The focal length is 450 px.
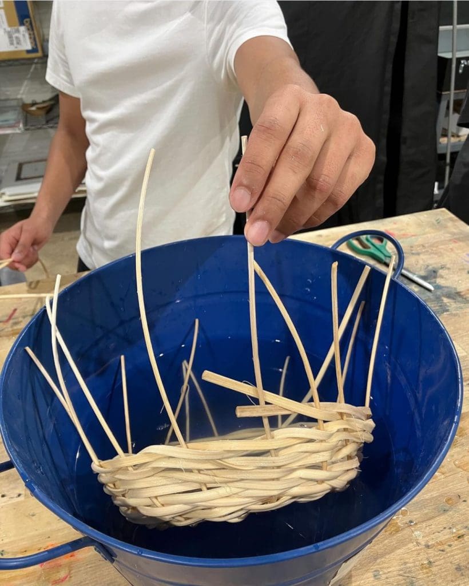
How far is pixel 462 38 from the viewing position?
128 centimetres

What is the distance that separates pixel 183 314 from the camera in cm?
53

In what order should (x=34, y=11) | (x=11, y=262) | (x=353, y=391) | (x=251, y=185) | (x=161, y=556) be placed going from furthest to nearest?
(x=34, y=11) > (x=11, y=262) > (x=353, y=391) > (x=251, y=185) > (x=161, y=556)

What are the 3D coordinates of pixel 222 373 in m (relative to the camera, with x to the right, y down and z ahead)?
(-0.01, 0.09, 0.51)

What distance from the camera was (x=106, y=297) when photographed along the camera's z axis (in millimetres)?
476

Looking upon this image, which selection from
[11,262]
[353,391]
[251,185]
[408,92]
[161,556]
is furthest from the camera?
[408,92]

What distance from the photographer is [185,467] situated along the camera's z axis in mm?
309

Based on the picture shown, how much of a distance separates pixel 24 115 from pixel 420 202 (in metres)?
1.46

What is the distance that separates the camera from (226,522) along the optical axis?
0.35 meters

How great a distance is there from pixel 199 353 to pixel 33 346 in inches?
7.4

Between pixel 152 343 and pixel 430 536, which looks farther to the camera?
pixel 152 343

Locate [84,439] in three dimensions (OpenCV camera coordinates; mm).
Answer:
(-119, 116, 359)

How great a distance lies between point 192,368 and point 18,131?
4.94 ft

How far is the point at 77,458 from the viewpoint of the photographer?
0.42 m

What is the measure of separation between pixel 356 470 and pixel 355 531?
0.14 meters

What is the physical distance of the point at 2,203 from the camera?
5.36 ft

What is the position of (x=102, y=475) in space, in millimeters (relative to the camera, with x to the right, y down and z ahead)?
(-100, 137, 340)

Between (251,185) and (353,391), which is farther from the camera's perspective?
(353,391)

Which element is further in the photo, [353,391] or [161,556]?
[353,391]

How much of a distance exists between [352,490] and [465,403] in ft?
0.62

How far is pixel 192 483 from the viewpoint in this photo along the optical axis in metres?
0.31

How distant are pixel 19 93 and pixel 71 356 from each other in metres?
1.71

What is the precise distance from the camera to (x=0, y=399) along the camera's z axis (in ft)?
1.01
